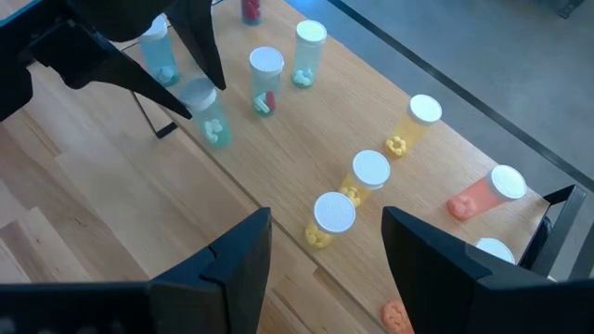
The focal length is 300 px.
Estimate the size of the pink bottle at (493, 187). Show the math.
True size ≈ 6.5 cm
Edges: (447, 206), (521, 176)
Apparent size = √((521 - 447)² + (206 - 176)²) = 80 px
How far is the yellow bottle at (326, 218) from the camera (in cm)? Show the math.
True size ≈ 2.3 cm
Edges: (314, 206), (340, 233)
Apparent size = √((340 - 314)² + (233 - 206)²) = 37 px
Depth = focal length · true size / apparent size = 300 · 2.3 / 37 = 18.6 cm
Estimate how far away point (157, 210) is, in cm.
37.7
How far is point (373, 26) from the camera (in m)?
1.91
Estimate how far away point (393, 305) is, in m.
0.22
